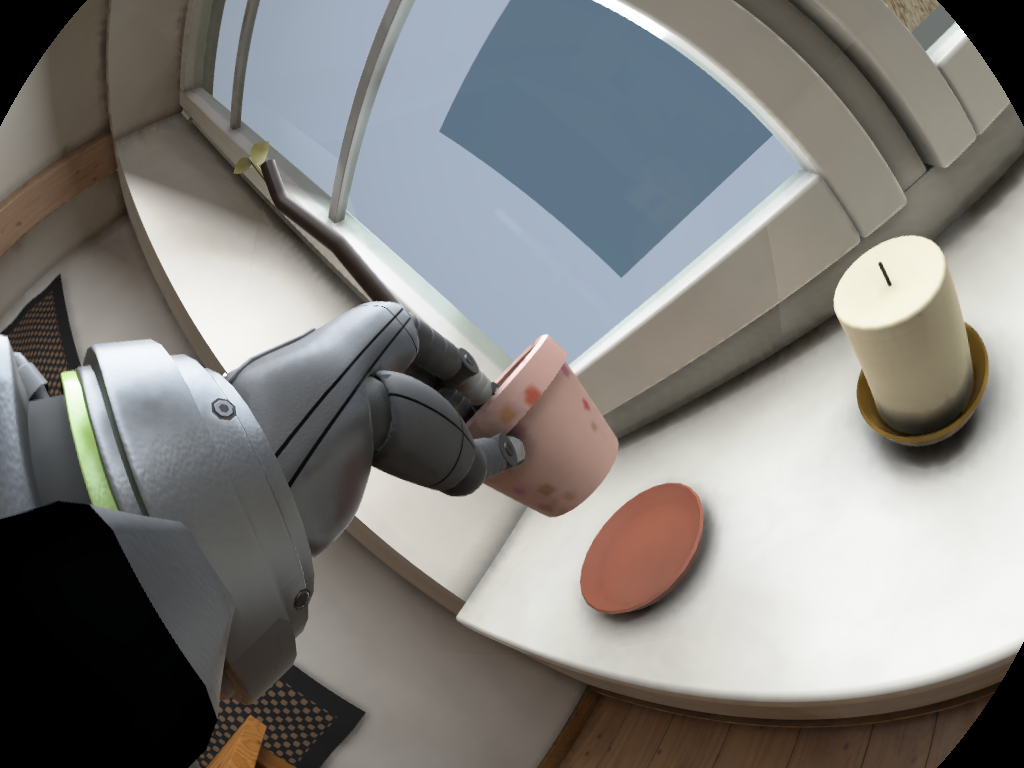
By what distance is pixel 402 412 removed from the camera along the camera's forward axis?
75 mm

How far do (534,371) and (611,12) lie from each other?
10.86 metres

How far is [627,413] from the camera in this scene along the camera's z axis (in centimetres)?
39.6

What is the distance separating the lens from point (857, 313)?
9.4cm

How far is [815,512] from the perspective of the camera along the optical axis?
127 millimetres

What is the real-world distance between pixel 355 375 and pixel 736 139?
998.6 centimetres

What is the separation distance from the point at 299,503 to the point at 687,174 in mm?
10004

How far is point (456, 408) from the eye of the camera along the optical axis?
0.508 ft

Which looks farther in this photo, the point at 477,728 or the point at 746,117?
the point at 746,117

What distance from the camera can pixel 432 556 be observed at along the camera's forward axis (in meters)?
0.41

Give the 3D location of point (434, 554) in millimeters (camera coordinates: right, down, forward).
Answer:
(-103, 227, 415)

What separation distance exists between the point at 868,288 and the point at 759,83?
5.89 inches

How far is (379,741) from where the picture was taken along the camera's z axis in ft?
1.53

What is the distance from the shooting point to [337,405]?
6.0cm

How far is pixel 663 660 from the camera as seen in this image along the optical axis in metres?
0.14

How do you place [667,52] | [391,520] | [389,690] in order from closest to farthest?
[391,520], [389,690], [667,52]

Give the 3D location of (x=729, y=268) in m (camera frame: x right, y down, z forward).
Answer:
(0.163, -0.087, 0.214)

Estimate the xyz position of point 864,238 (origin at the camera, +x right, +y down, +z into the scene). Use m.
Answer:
(0.275, -0.114, 0.150)

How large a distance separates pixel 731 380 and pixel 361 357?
33.6 centimetres

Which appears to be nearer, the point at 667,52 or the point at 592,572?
the point at 592,572

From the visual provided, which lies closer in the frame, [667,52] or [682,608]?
[682,608]

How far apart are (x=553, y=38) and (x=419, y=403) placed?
11.17 metres

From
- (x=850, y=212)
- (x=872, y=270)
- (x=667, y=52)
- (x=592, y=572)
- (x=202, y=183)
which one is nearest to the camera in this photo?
(x=872, y=270)
